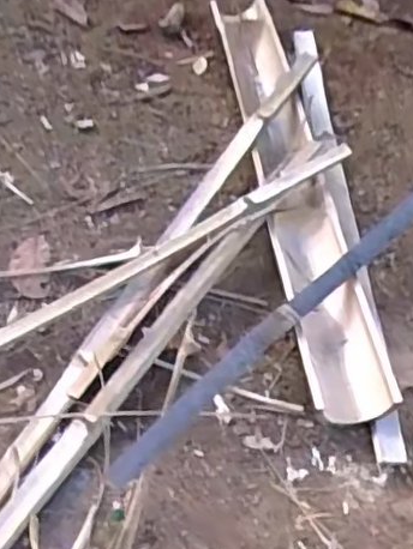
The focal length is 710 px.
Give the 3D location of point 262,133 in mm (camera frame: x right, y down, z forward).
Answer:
(86, -220, 1147)

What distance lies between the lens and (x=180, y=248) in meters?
0.96

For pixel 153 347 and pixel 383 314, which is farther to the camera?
pixel 383 314

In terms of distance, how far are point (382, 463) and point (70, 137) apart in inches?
27.73

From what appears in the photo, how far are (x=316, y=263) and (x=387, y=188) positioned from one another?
20.0 cm

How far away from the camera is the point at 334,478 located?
0.83 metres

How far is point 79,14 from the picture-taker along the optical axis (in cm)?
146.0

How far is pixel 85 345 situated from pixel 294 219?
1.234ft

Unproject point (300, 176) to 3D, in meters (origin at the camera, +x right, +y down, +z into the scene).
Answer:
(0.135, -0.140, 1.057)

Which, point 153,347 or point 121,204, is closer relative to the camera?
point 153,347

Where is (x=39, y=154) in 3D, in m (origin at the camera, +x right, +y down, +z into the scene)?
(-0.268, -0.192, 1.126)

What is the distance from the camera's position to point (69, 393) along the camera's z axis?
827mm

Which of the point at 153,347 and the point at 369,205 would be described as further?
the point at 369,205

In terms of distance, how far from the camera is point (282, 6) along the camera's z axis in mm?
1547

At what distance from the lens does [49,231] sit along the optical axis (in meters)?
1.03

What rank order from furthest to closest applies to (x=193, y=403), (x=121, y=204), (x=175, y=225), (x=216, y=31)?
1. (x=216, y=31)
2. (x=121, y=204)
3. (x=175, y=225)
4. (x=193, y=403)

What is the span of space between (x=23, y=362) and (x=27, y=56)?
26.97 inches

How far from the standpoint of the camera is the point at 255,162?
1.11m

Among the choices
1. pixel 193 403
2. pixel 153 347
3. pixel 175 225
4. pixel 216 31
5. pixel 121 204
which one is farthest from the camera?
pixel 216 31

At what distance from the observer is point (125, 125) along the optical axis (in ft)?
3.97

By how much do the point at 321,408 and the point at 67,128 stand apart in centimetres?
64.4

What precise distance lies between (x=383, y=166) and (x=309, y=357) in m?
0.45

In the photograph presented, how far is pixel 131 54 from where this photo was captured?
4.431 feet
